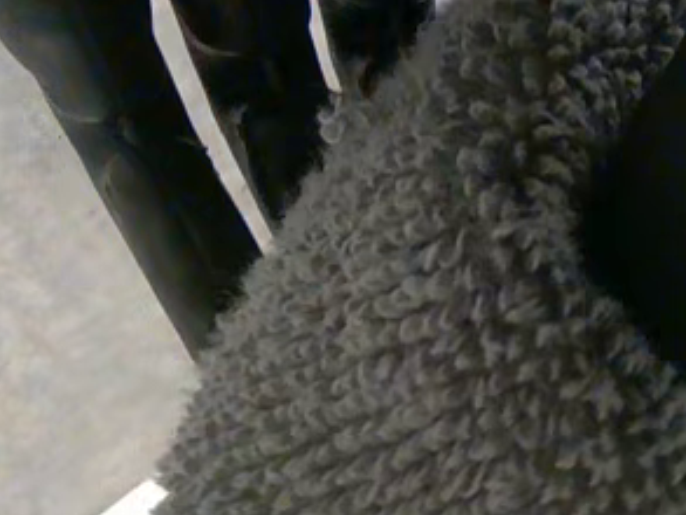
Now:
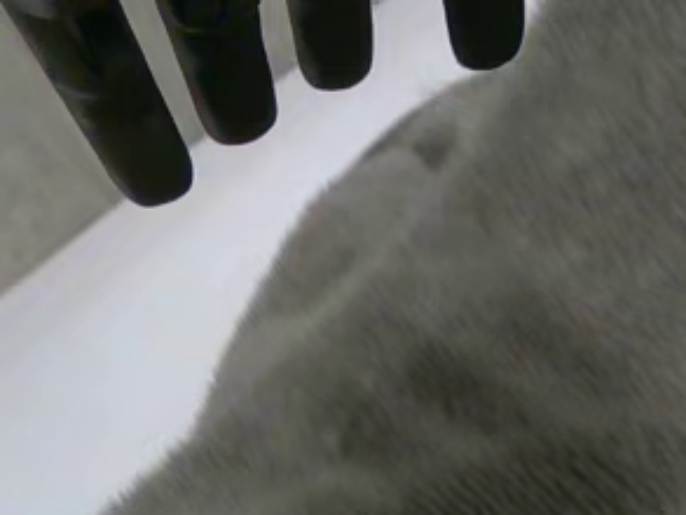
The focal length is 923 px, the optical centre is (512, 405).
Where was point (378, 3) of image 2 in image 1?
hidden
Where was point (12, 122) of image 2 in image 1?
[170, 339]
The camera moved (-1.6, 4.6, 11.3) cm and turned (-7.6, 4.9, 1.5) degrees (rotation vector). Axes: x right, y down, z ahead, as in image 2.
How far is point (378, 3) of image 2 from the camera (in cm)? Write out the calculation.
Same point in image 1: hidden, so can't triangulate
Depth by eye ≈ 77.8 cm
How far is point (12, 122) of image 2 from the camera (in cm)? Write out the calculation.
Same point in image 1: (170, 339)
Lens distortion: small
Corrected for the turn = (170, 339) rotated by (7.6, -4.9, -1.5) degrees = (66, 220)
Disparity in y = 220 − 122 = 98 px
Pixels from centre = 220 − 405 = -185 px
Depth = (focal length × move down − pixels from centre × move ahead) / disparity = (923 × 4.6 − (-185) × 11.3) / 98 = (4245.8 − (-2090.5)) / 98 = 6336.3 / 98 = 64.7 cm
